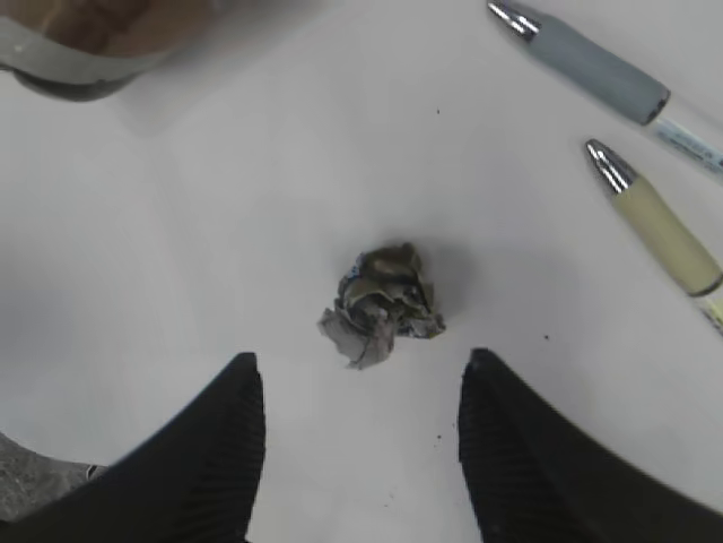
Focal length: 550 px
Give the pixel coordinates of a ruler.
I can't spot any ruler.

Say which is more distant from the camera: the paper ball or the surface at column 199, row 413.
Looks like the paper ball.

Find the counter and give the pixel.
column 168, row 226

